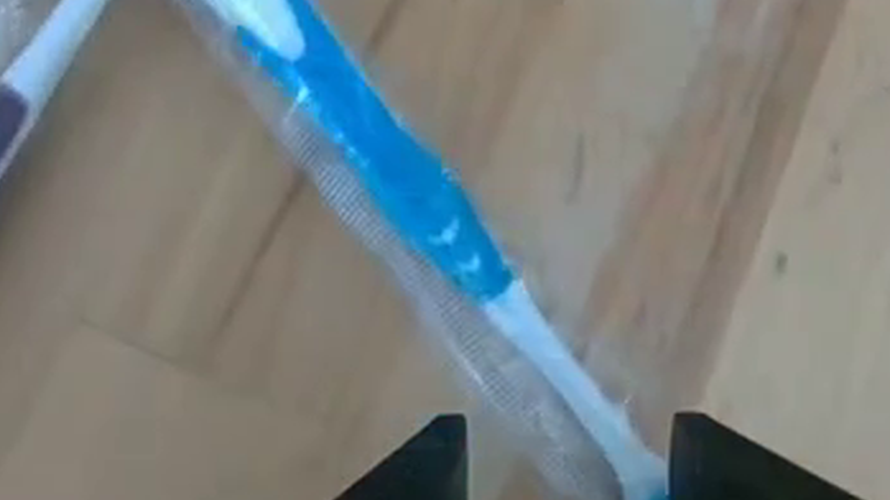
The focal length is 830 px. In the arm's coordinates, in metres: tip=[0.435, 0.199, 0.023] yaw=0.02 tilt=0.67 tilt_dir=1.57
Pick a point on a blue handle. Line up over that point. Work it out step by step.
Blue handle: pixel (422, 200)
Spot straight below the gripper: (555, 457)
Offset right in the image ~ -0.020 m
Offset up in the image ~ 0.038 m
Image right, in the arm's axes = (cos(yaw), sin(yaw)) = (cos(0.02), sin(0.02)) = (1.000, 0.020)
Image up, in the arm's axes = (-sin(yaw), cos(yaw)) = (-0.020, 1.000)
Move = offset right * image right + offset up * image up = -0.020 * (1.000, 0.020) + 0.038 * (-0.020, 1.000) = (-0.021, 0.038) m
New position = tip + move = (0.435, 0.199) + (-0.021, 0.038) = (0.414, 0.237) m
Distance to move = sqrt((-0.021)**2 + 0.038**2) = 0.043 m
Lined up before the move (within 0.02 m)? 0.043 >= 0.02, so no
